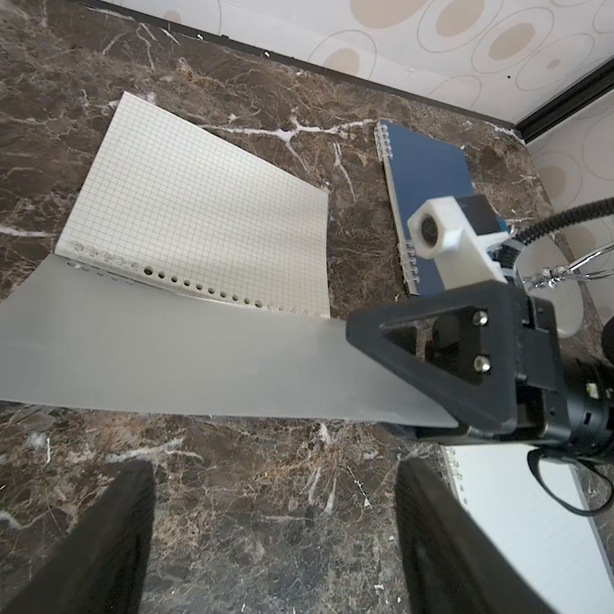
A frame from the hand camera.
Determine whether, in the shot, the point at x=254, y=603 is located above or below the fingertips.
below
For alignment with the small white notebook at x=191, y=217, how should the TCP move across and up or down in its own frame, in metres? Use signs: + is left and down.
(0.067, 0.038)
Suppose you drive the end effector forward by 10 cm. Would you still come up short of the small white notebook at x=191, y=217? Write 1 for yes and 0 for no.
1
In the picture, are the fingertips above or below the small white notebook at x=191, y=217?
below
